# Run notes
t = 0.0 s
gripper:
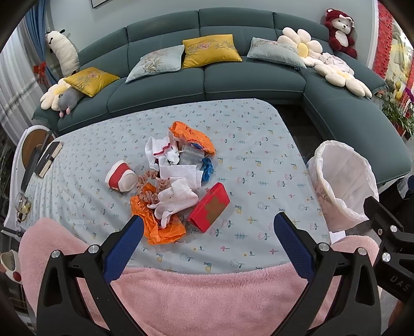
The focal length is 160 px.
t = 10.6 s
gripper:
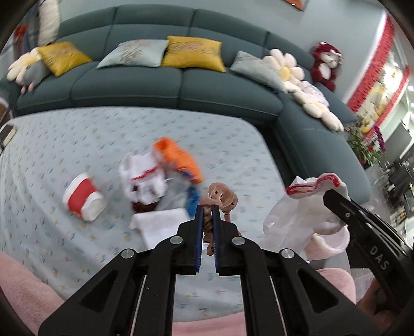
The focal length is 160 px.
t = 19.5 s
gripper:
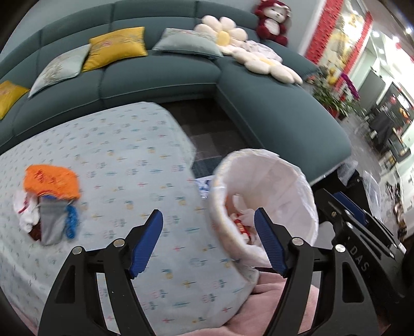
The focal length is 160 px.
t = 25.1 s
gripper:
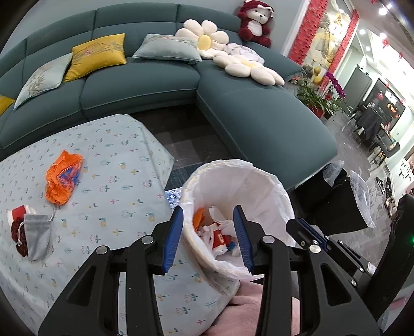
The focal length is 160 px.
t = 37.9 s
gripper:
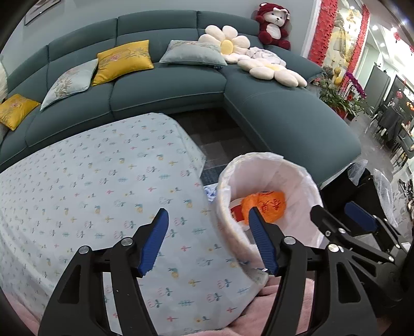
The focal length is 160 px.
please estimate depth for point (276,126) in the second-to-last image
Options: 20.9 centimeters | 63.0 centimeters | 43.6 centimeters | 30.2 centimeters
63.0 centimeters
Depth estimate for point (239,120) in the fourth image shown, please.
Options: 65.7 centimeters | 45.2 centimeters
65.7 centimeters
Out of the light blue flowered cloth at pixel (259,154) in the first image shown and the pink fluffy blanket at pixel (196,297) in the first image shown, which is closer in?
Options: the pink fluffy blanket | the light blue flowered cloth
the pink fluffy blanket
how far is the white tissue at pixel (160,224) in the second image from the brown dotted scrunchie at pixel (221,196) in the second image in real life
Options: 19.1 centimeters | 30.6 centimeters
19.1 centimeters
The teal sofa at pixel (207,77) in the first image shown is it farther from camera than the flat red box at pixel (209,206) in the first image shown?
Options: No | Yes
Yes
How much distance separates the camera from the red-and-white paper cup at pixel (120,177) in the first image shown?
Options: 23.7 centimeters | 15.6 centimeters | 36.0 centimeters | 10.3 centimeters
36.0 centimeters
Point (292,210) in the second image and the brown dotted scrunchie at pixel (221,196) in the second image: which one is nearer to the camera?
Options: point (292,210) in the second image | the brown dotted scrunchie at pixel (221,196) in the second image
the brown dotted scrunchie at pixel (221,196) in the second image
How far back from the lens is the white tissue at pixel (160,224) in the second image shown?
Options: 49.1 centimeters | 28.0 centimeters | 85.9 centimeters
28.0 centimeters
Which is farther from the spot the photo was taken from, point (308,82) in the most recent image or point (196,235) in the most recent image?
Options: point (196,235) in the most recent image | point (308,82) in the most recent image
point (308,82) in the most recent image
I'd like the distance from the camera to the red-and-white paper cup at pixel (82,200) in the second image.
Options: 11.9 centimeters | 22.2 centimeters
22.2 centimeters
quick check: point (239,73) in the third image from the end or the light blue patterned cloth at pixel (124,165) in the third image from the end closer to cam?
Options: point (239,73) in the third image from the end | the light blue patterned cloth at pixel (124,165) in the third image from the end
the light blue patterned cloth at pixel (124,165) in the third image from the end
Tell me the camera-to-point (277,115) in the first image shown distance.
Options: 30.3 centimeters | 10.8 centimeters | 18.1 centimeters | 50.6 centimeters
50.6 centimeters
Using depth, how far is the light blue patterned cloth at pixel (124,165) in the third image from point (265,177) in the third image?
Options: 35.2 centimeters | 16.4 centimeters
35.2 centimeters
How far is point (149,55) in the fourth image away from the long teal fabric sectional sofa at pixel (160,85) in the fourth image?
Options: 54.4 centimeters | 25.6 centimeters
25.6 centimeters
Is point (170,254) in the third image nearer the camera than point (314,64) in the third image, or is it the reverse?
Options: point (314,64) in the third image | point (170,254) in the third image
point (170,254) in the third image
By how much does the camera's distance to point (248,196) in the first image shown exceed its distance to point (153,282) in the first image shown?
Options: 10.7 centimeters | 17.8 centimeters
10.7 centimeters
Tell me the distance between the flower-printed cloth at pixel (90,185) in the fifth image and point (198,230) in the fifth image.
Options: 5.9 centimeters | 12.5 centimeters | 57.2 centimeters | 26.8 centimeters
26.8 centimeters
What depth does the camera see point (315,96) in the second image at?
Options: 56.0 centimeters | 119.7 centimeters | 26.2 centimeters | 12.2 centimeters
119.7 centimeters
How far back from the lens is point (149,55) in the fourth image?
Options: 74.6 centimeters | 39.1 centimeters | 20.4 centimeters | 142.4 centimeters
74.6 centimeters
